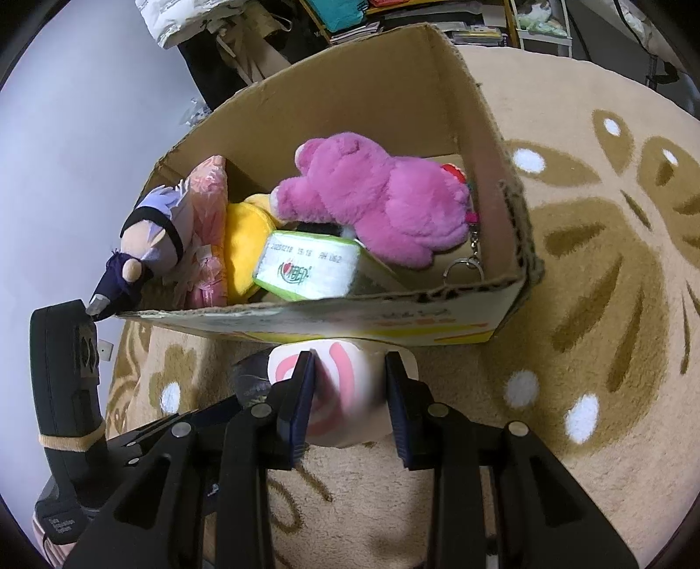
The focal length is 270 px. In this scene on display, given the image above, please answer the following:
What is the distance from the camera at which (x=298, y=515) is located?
14.0 centimetres

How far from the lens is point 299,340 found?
0.122 metres

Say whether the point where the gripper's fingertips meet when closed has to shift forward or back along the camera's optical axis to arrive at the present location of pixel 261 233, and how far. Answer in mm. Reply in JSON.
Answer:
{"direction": "forward", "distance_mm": 55}

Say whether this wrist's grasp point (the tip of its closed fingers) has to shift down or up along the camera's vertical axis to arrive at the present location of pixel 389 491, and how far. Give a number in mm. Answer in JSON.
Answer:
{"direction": "down", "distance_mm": 83}

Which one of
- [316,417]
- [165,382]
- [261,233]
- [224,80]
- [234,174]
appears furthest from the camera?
[224,80]

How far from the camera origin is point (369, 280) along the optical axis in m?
0.098

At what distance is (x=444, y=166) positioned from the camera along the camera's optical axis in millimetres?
119

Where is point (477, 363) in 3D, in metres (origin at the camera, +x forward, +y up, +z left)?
(0.135, -0.041, -0.072)

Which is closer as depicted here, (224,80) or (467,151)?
(467,151)

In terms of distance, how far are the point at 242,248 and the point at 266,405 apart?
0.133 m

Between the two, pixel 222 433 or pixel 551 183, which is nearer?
pixel 222 433

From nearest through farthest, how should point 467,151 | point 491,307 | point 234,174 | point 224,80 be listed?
point 491,307 < point 467,151 < point 234,174 < point 224,80

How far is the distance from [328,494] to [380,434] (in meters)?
0.073

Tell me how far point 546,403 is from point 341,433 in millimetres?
112

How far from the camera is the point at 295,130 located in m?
0.164

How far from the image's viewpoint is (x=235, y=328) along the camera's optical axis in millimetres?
104

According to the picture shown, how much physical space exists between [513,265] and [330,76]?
0.149 metres

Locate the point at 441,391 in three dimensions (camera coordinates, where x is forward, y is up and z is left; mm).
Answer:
(138, -57, -52)

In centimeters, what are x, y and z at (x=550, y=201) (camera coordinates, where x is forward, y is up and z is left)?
(13.9, 6.0, -13.7)

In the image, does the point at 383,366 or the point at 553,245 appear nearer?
the point at 383,366

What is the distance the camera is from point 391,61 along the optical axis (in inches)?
4.25

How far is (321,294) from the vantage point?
0.096 m

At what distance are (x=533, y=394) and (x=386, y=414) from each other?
3.32 inches

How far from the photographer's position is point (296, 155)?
161mm

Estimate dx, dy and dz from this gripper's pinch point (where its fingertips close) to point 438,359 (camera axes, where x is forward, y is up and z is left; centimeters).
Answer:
(1.6, -0.3, -5.0)

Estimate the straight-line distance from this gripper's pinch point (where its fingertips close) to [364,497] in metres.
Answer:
0.092

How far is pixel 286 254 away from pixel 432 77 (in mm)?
131
